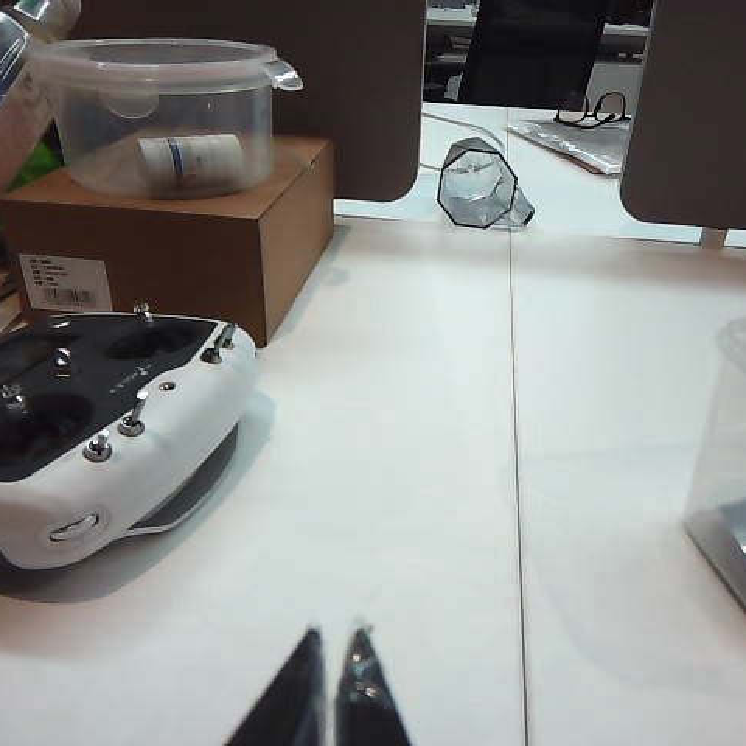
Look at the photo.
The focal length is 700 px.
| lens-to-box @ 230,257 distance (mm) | 453 |
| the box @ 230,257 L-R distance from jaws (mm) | left by 108 |
